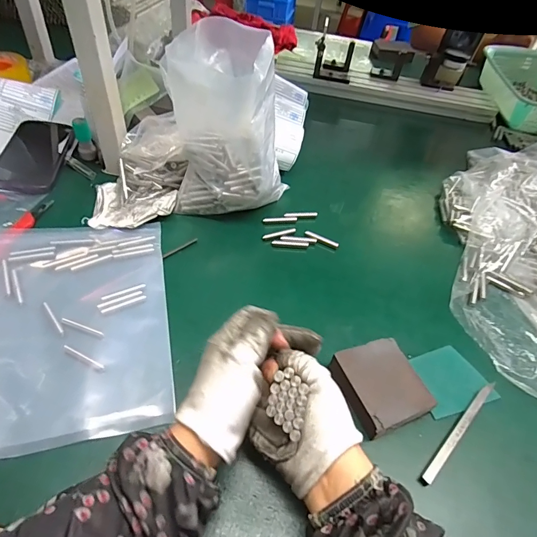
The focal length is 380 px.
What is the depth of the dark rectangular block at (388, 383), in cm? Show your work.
Opposite edges: (359, 345), (404, 425)
Actual size ≈ 8.9 cm
Apparent size = √((404 - 359)² + (425 - 345)²) = 92 px
Distance = focal length × actual size / apparent size = 380 × 8.9 / 92 = 36.8 cm
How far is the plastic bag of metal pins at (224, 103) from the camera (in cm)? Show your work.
Opposite edges: (211, 16), (229, 213)
Actual size ≈ 24.7 cm
Apparent size = √((229 - 211)² + (213 - 16)²) = 198 px
Distance = focal length × actual size / apparent size = 380 × 24.7 / 198 = 47.4 cm
